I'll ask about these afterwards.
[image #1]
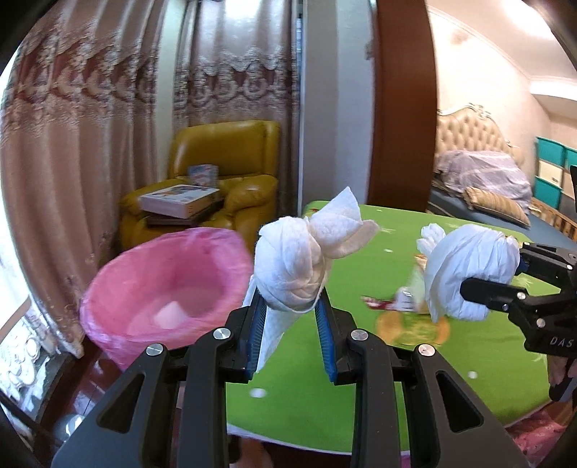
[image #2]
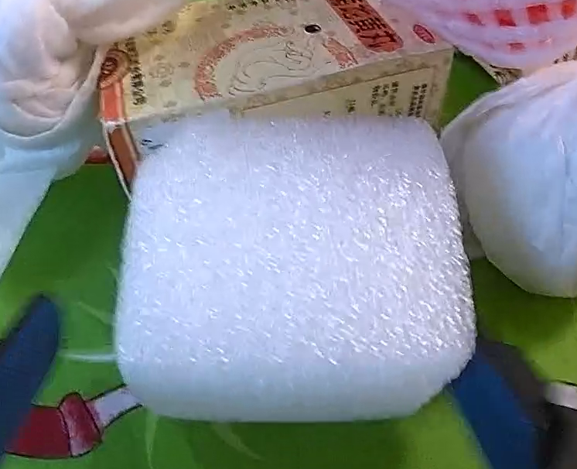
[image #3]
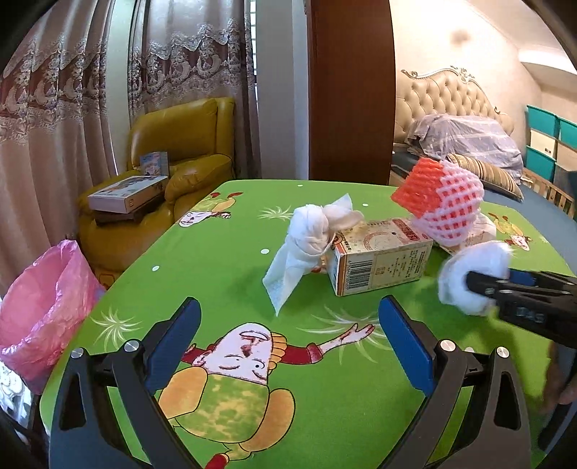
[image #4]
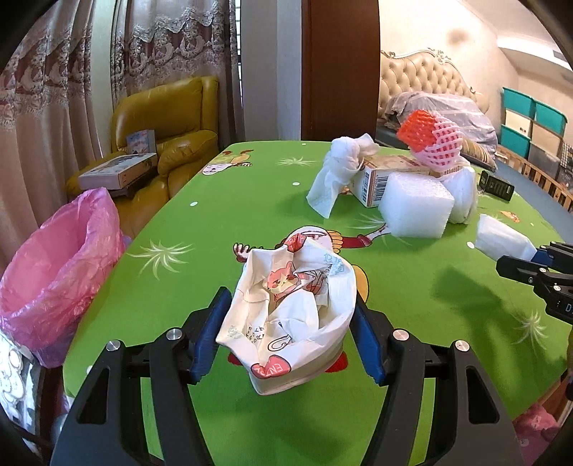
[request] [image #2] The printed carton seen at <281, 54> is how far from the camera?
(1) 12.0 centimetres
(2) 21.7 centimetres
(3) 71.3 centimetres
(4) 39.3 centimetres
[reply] (1)
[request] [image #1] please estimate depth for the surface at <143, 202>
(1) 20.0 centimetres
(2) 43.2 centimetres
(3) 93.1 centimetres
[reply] (3)
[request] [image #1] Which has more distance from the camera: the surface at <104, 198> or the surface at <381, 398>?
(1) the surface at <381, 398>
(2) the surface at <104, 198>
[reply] (2)
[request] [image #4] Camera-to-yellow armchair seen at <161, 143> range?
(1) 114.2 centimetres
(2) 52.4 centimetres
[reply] (1)
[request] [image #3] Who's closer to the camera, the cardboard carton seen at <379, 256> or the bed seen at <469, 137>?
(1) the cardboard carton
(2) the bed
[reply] (1)
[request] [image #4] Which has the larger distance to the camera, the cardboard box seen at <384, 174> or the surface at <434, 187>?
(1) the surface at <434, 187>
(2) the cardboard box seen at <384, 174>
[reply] (2)
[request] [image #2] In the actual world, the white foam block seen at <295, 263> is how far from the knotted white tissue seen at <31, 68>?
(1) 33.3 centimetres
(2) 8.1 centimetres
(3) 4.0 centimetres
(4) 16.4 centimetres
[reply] (2)
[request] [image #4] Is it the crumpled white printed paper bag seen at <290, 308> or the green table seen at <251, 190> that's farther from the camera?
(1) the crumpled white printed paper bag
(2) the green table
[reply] (2)
